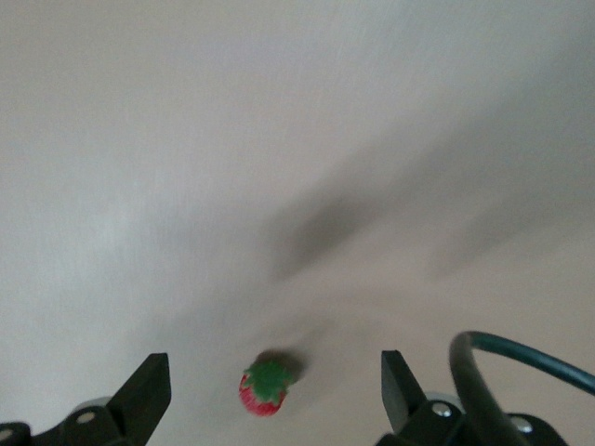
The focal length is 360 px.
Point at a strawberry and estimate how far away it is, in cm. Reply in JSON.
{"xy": [265, 381], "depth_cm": 23.2}
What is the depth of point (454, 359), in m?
0.112
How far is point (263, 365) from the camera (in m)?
0.237
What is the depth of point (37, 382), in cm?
25.4
